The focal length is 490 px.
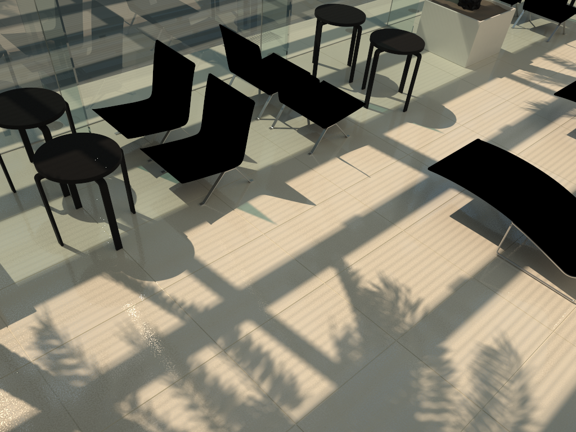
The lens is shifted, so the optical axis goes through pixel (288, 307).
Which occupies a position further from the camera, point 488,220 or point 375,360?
point 488,220

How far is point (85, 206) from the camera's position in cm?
477

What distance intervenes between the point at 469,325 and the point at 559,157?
10.7ft

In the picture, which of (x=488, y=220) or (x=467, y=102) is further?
(x=467, y=102)

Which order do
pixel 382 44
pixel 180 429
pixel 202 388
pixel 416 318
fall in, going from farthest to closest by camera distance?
pixel 382 44 → pixel 416 318 → pixel 202 388 → pixel 180 429

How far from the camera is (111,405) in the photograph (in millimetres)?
3436

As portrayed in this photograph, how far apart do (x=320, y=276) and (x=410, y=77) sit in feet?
14.3

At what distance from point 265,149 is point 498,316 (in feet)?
10.3

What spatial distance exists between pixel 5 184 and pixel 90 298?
187 centimetres

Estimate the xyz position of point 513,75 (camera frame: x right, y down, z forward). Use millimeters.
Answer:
(3428, -3525, 7445)

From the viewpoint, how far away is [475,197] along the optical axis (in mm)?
5347

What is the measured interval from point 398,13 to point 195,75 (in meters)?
3.95

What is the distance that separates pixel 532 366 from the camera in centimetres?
393

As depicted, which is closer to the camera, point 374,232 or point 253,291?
point 253,291

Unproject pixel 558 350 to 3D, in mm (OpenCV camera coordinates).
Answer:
(2242, 360, 4060)

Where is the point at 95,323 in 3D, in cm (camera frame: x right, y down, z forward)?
(-152, 13, 388)

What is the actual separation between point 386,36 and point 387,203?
2428 millimetres

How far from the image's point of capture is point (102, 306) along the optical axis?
400cm

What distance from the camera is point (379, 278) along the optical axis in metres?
4.44

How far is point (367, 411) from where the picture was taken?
3560 millimetres

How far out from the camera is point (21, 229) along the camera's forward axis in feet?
14.8

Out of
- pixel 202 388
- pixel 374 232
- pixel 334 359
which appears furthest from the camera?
pixel 374 232

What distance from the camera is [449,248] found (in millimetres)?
4780
